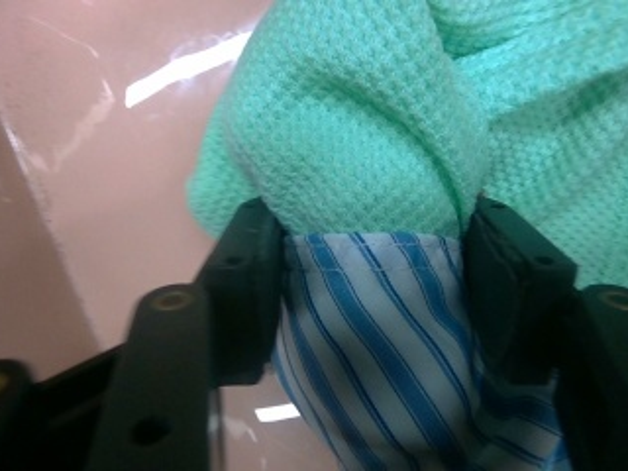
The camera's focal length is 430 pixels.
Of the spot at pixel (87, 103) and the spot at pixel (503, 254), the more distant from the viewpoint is the spot at pixel (87, 103).
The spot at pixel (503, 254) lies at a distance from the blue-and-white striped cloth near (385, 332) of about 2.8 cm.
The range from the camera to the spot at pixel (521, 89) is 8.6 cm.
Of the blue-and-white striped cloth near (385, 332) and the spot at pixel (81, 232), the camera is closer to the blue-and-white striped cloth near (385, 332).
